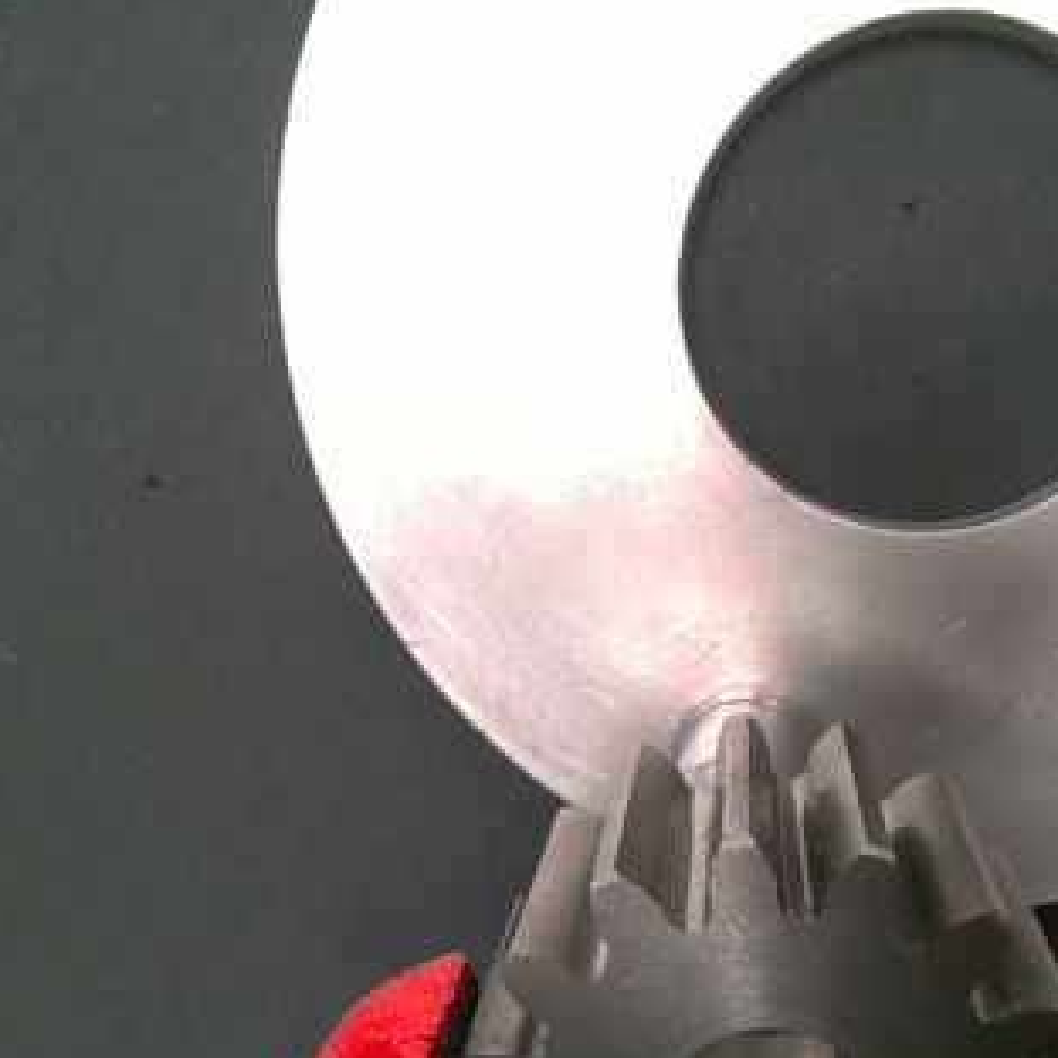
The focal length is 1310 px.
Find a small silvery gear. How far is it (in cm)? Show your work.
Pixel: (771, 1022)
Edge pixels: (475, 1019), (1057, 1055)
Size in the image = sqrt((1057 - 475)^2 + (1055 - 1019)^2) = 583 px
Physical size ≈ 3.8 cm
Depth = focal length * physical size / size in the image = 1310 * 3.8 / 583 = 8.5 cm
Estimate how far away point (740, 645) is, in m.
0.142
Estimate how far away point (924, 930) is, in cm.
8.4
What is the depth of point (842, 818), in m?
0.089
